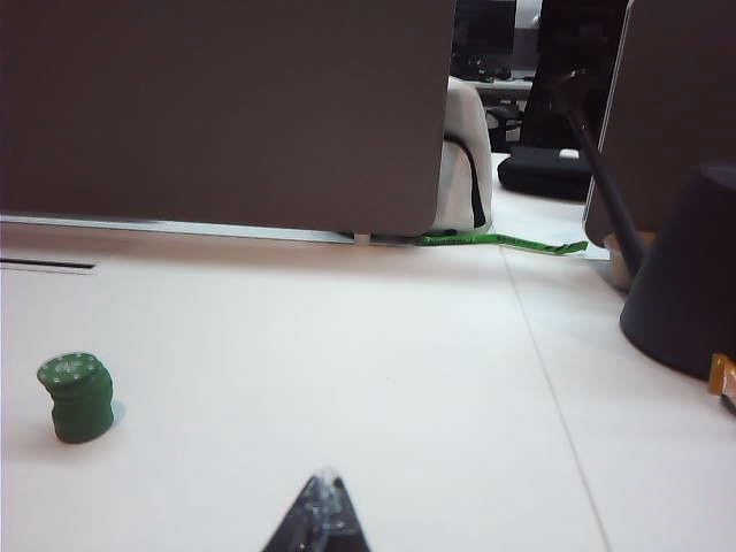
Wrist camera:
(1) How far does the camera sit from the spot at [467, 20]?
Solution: 360.2 centimetres.
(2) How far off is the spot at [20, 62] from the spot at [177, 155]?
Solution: 21.9 centimetres.
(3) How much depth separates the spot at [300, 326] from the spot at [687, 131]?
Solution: 10.2 centimetres.
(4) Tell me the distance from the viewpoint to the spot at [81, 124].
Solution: 69.1 centimetres.
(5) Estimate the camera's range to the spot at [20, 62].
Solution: 65.9 centimetres.
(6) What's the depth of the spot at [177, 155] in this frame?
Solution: 70.1 centimetres.
